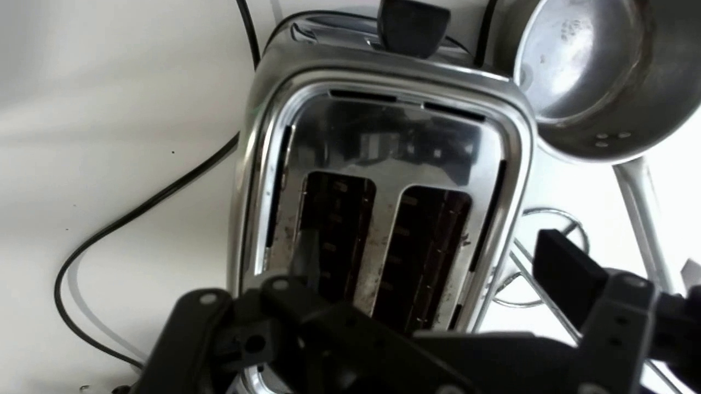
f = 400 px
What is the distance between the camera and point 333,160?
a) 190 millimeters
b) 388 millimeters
a
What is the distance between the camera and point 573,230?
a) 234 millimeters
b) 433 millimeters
b
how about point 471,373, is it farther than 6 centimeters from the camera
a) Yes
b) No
a
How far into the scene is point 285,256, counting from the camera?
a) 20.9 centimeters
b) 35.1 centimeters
a
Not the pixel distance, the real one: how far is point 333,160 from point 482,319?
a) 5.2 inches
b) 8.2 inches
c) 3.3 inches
a
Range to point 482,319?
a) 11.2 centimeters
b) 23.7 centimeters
b
